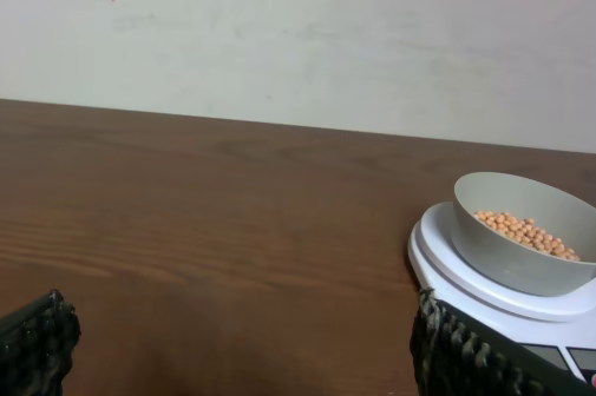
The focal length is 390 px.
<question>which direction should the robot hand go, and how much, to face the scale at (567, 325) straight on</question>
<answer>9.3 inches right and 5.8 inches down.</answer>
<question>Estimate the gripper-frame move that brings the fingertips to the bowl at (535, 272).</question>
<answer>7.8 inches right, 3.8 inches down and 5.4 inches forward.</answer>
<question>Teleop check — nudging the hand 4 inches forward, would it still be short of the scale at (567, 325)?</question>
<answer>Yes.</answer>
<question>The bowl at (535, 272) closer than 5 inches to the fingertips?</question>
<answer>No.</answer>
